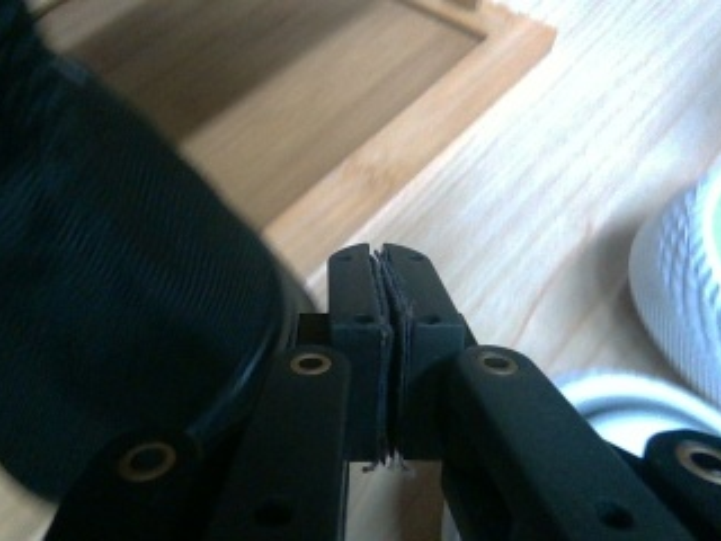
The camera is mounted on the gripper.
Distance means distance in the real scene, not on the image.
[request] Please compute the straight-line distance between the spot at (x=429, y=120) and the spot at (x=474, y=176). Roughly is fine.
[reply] 0.03 meters
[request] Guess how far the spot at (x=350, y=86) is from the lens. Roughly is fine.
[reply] 0.21 meters
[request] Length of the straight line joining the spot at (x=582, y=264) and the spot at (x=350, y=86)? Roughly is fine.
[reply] 0.12 meters
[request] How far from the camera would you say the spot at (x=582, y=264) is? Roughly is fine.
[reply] 0.17 meters
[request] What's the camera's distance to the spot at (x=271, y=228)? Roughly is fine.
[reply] 0.17 meters
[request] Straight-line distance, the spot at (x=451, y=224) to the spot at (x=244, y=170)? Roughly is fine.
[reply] 0.08 meters
